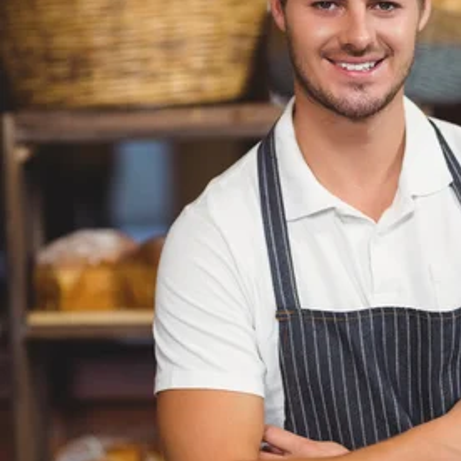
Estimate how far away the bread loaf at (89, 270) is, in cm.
289.0
